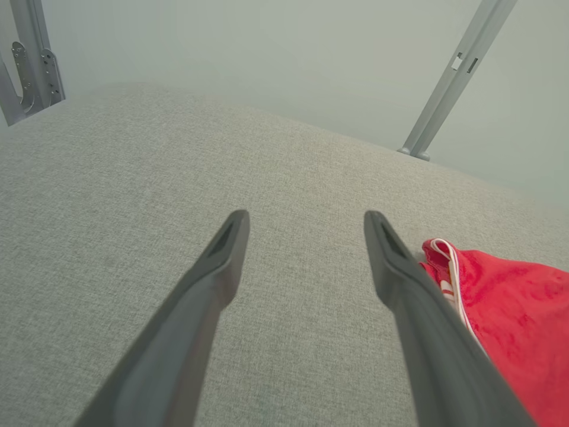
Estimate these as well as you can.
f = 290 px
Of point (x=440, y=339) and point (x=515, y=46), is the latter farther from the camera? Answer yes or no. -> Yes
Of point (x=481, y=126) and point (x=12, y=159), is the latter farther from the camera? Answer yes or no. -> No
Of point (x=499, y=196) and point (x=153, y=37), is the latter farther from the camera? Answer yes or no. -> Yes
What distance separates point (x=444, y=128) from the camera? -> Estimated at 72.6 cm.
